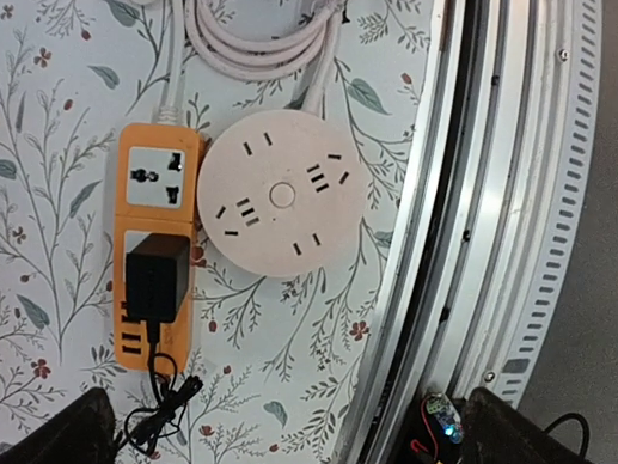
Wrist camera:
<question>Would you be wrong to say the orange power strip at (x=155, y=193) is in neither the centre nor the right of the picture?</question>
<answer>no</answer>
<question>Which thirds line could the black boxy plug at (x=159, y=262) reach without crossing the centre of the frame: left or right?</question>
<answer>left</answer>
<question>Camera's-eye view: which sideways move, left or right, would risk hitting the orange power strip at (x=155, y=193)?</question>
<answer>left</answer>
